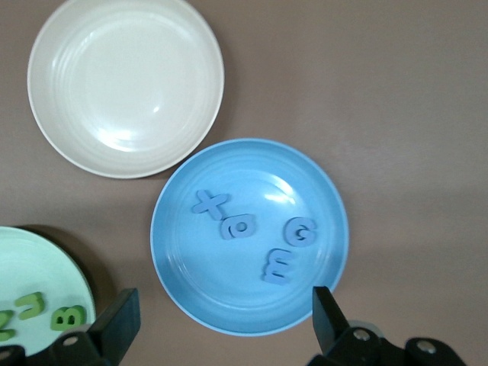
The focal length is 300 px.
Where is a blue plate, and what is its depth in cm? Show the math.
Position in the image: (249, 232)
Endpoints: (151, 237), (348, 237)
Size in the image = 348 - 151 = 197 px
Real size ≈ 20.0 cm
Distance from the camera = focal length * real size / size in the image = 300 * 20.0 / 197 = 30.5 cm
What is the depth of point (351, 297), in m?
0.324
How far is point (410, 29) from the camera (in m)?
0.329
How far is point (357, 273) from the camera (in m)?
0.325
